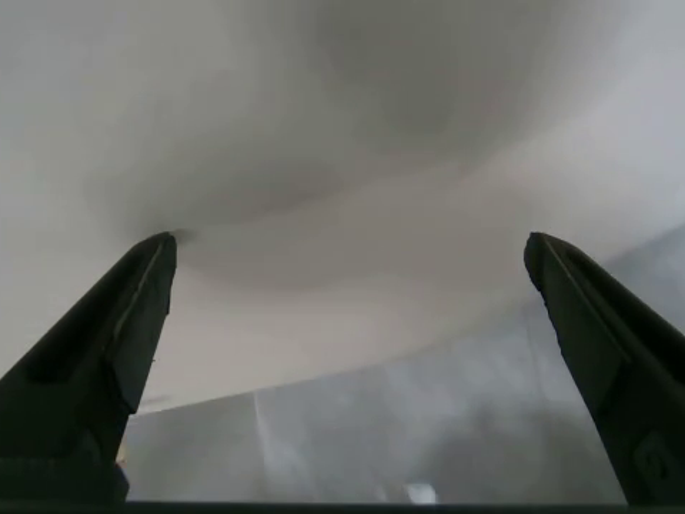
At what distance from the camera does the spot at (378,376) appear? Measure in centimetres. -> About 80.7 cm.
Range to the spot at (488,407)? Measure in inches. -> About 27.1 in.
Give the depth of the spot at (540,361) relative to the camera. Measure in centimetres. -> About 65.1 cm.
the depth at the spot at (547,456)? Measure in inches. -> About 25.0 in.
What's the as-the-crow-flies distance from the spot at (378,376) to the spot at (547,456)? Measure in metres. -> About 0.280 m.
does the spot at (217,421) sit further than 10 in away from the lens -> Yes.
